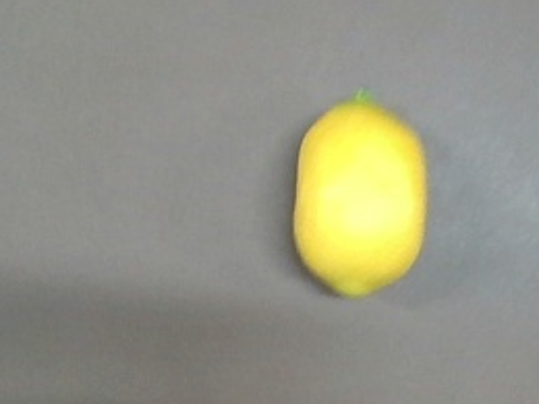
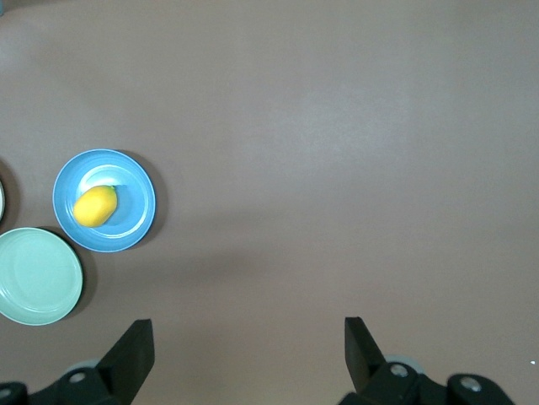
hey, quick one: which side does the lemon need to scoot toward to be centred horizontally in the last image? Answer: right
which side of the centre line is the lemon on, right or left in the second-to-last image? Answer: right
